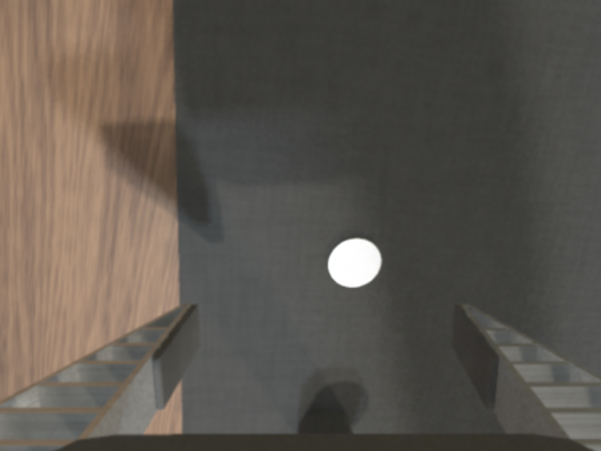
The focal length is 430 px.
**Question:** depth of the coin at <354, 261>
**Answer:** 19.1 centimeters

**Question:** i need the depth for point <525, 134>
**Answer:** 17.6 centimeters

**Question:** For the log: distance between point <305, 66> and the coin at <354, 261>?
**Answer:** 8.5 centimeters

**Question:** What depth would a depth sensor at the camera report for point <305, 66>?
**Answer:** 16.0 centimeters

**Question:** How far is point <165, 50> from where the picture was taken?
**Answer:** 15.5 centimeters

